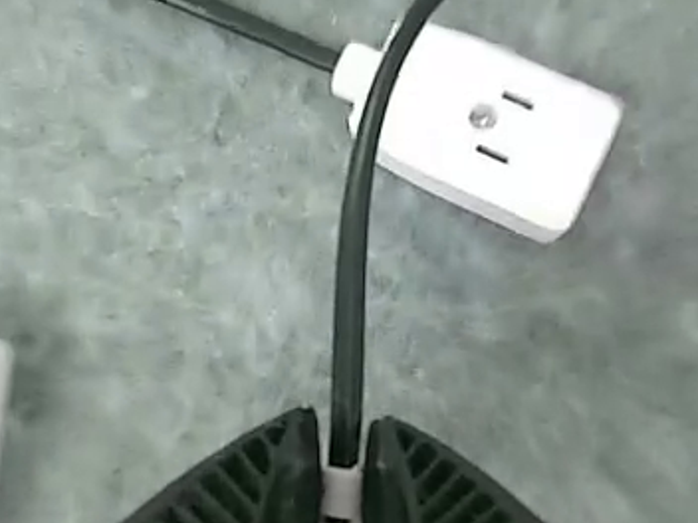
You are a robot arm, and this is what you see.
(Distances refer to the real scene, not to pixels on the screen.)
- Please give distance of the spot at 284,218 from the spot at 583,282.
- roughly 0.068 metres
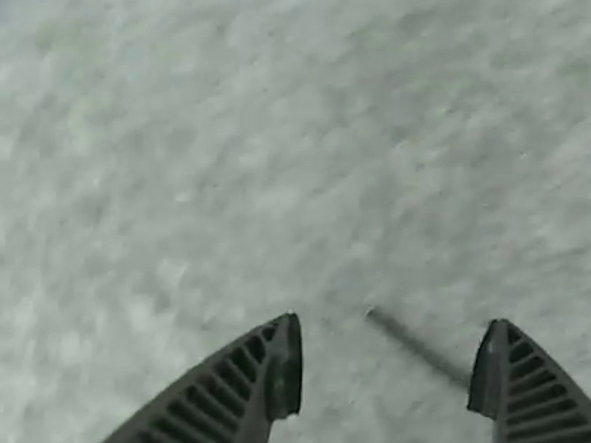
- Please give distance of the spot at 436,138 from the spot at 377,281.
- roughly 0.060 metres
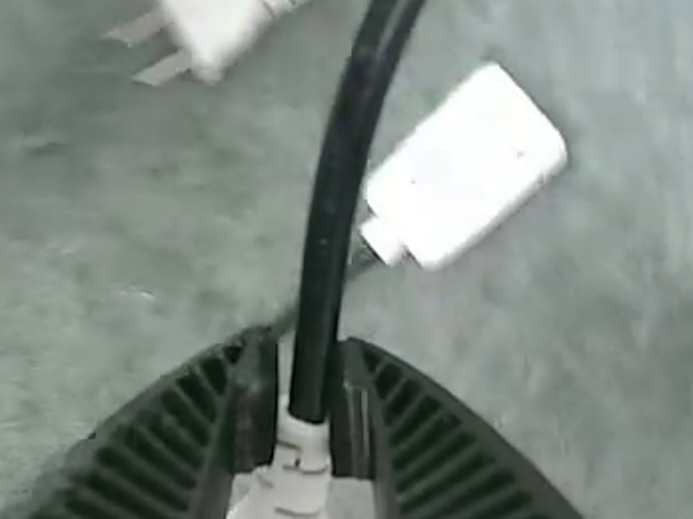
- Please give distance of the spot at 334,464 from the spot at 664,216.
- roughly 0.172 metres
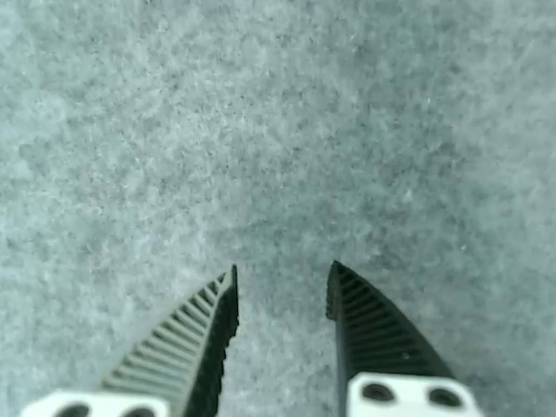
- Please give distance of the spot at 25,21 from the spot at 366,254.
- roughly 0.154 metres
